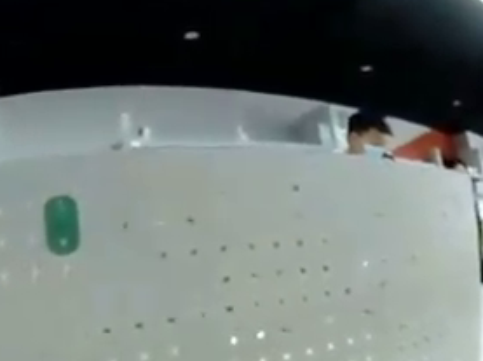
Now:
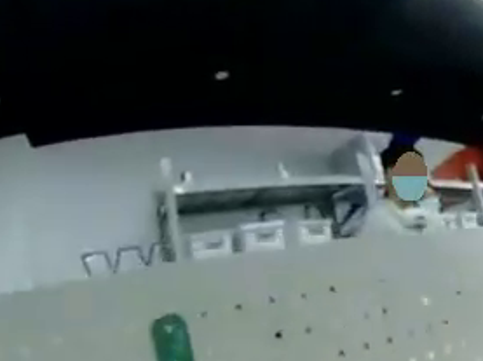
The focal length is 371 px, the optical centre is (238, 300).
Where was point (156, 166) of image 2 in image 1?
[116, 121]
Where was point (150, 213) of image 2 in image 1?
hidden
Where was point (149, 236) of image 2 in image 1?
hidden
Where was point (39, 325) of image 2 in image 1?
out of view
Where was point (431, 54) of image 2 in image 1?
[406, 36]
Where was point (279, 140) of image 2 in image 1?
[243, 104]
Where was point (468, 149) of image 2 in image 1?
[434, 133]
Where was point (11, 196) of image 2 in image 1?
out of view
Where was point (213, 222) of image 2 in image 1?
hidden
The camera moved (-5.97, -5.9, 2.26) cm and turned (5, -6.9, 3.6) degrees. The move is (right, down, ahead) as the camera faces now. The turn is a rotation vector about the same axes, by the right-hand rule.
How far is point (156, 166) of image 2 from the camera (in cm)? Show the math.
Same point in image 1: (116, 121)
Lens distortion: too large to triangulate
Depth by eye ≈ 276.4 cm
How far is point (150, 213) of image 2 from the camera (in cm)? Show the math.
Same point in image 1: hidden, so can't triangulate
Depth by eye ≈ 273.9 cm
